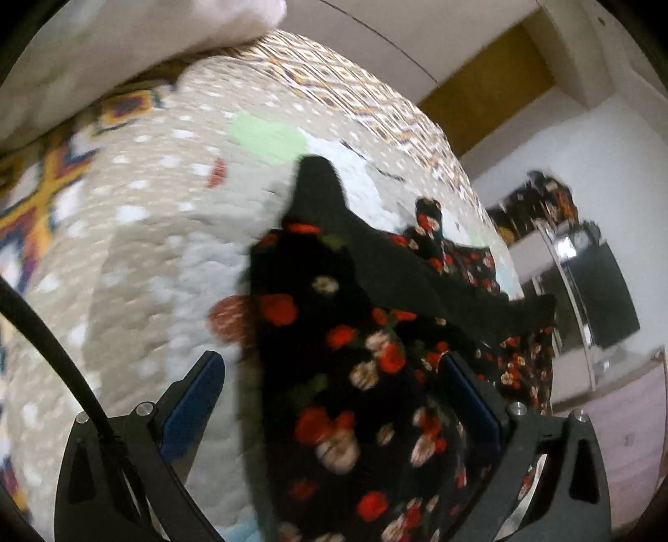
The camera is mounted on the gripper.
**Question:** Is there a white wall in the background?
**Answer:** Yes, there is.

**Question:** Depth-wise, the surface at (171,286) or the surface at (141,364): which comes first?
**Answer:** The surface at (141,364)

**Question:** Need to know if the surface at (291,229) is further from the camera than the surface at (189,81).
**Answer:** No

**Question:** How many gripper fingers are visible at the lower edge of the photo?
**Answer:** Two

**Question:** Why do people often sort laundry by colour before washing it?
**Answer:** Sorting by colour helps prevent dyes from dark items from staining lighter ones.

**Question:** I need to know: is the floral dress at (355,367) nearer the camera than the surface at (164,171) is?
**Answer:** Yes

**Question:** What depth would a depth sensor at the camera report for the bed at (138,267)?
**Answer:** 4.1 inches

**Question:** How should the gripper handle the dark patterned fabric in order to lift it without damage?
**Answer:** Pinch a fold gently and lift slowly.

